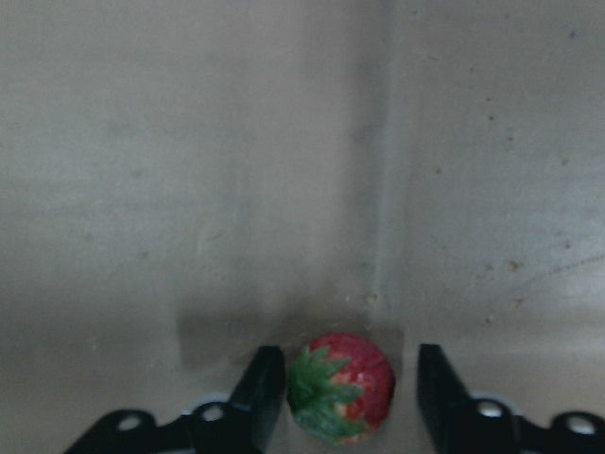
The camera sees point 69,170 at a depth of 12 centimeters.
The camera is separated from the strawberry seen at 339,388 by 13 centimeters.
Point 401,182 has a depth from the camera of 14 centimeters.
